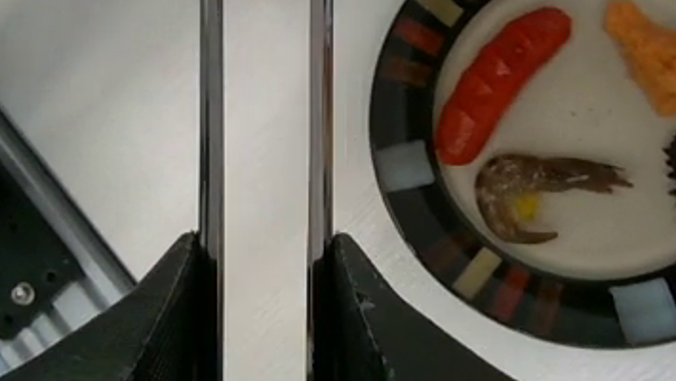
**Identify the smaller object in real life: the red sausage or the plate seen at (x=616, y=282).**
red sausage

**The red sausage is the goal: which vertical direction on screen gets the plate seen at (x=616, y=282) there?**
up

